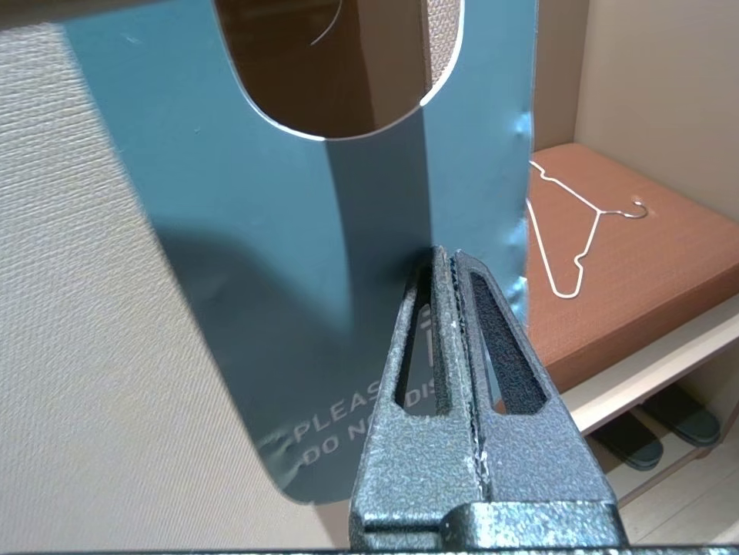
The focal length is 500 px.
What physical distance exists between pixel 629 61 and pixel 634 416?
2.172 feet

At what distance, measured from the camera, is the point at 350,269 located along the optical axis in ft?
0.37

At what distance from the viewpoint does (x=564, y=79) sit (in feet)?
3.00

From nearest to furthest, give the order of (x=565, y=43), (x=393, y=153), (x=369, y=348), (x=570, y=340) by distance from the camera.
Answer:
(x=393, y=153) → (x=369, y=348) → (x=570, y=340) → (x=565, y=43)

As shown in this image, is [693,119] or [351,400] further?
[693,119]

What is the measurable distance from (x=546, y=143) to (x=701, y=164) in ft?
0.97

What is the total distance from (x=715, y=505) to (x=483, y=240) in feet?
3.62

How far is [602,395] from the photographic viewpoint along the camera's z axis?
64.8cm

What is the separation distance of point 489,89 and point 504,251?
0.140ft

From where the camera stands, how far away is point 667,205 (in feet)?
2.61

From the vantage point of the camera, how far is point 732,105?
68.8 centimetres

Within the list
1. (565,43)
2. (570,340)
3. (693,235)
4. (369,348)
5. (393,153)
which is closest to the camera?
(393,153)

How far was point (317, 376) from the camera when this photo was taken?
0.12 metres

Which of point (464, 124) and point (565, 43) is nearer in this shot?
point (464, 124)

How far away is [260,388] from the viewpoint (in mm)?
119

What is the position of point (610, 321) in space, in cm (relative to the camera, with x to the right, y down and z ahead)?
(31.2, 5.7, 62.8)

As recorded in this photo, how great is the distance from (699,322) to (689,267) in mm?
96

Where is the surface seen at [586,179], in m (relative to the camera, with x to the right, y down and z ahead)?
(0.392, -0.177, 0.885)

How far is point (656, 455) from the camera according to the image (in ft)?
2.96

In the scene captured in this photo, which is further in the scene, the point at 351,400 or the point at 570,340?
the point at 570,340

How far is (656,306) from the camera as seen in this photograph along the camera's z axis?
642 millimetres

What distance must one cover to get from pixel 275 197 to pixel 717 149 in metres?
0.86

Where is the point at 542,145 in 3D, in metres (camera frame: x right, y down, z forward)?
(0.346, -0.264, 0.989)
